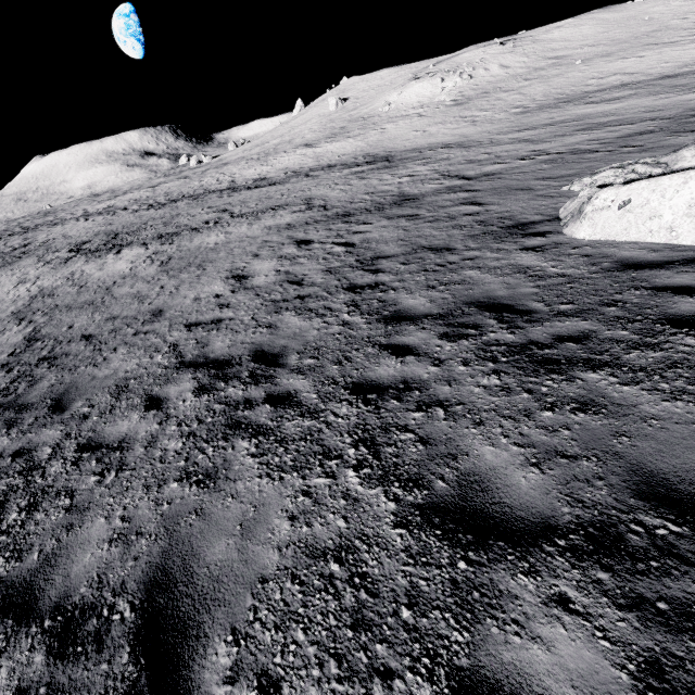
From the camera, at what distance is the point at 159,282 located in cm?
1285

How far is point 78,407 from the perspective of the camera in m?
6.27

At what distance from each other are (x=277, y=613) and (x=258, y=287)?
8660mm

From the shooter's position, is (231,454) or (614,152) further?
(614,152)

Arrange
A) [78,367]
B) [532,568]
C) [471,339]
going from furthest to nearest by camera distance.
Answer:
[78,367] → [471,339] → [532,568]

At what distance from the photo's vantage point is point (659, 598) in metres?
2.08

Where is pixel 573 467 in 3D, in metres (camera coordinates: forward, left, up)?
(2.96, -1.93, -1.02)

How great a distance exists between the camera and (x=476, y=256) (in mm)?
8258

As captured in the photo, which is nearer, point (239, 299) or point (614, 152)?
point (239, 299)

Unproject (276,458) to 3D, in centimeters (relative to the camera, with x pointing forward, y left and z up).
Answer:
(392, 80, -126)

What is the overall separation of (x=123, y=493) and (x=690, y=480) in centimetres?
543

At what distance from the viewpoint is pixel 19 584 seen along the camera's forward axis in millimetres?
3268

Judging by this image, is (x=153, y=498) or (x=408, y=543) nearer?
(x=408, y=543)

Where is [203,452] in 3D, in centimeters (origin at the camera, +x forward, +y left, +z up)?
(434, 180, -131)

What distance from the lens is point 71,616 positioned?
2877 millimetres

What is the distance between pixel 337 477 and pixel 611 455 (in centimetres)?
245

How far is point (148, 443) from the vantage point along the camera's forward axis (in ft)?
15.7

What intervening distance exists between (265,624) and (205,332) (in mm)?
6596

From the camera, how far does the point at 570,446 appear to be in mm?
3145

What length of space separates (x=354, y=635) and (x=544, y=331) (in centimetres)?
433

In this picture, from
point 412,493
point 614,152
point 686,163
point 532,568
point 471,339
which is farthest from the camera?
point 614,152

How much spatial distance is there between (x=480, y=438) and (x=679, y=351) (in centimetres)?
259

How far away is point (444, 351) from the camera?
5.06m
